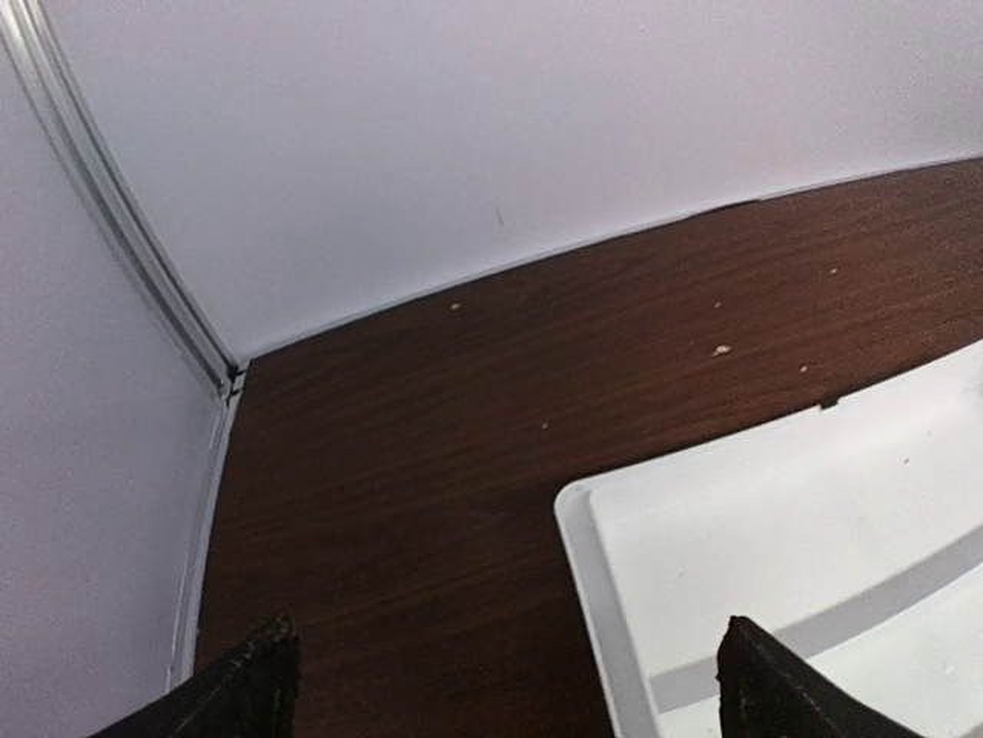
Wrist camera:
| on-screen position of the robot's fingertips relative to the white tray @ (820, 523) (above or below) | Below |
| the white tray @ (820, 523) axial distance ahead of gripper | 4.1in |
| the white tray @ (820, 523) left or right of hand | Right |
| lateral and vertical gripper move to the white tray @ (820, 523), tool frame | Right: 5.9in, down: 2.4in |
